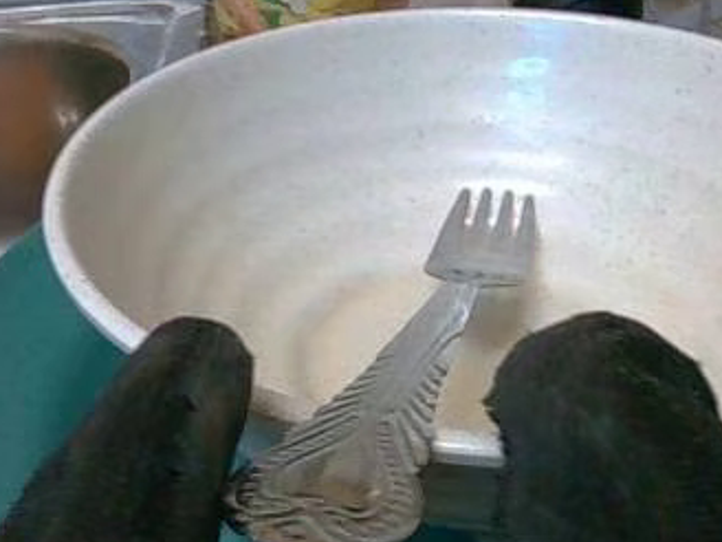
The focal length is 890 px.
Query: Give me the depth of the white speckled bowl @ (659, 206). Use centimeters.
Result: 21.7cm.
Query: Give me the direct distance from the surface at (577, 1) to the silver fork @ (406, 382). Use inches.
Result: 9.7in.
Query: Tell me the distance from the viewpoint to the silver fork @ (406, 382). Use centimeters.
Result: 11.9cm.
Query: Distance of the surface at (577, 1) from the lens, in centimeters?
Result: 32.5cm.
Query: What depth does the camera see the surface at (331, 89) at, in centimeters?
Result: 23.2cm.
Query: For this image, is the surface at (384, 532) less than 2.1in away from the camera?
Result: No.
